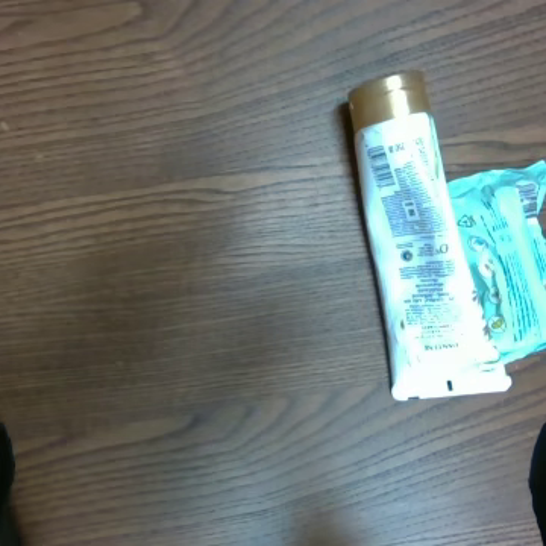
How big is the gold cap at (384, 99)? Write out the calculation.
Actual size ≈ 4.6 cm
Edge pixels: (351, 110), (425, 87)
Size in the image = √((425 − 351)² + (110 − 87)²) = 77 px
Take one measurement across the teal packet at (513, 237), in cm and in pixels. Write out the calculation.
Actual size ≈ 12.3 cm
Edge pixels: (496, 170), (542, 349)
Size in the image = √((542 − 496)² + (349 − 170)²) = 185 px
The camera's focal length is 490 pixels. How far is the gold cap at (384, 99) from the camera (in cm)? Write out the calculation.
Distance from the camera = focal length × actual size / size in the image = 490 × 4.6 / 77 = 29.3 cm
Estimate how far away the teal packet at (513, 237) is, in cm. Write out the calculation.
Distance from the camera = focal length × actual size / size in the image = 490 × 12.3 / 185 = 32.6 cm
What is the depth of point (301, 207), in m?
0.340
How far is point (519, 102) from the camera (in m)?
0.338
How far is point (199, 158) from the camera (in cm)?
33.6
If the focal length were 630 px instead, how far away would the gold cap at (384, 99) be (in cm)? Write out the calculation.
Distance from the camera = focal length × actual size / size in the image = 630 × 4.6 / 77 = 37.6 cm
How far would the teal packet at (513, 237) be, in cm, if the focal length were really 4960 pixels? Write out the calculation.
Distance from the camera = focal length × actual size / size in the image = 4960 × 12.3 / 185 = 329.8 cm
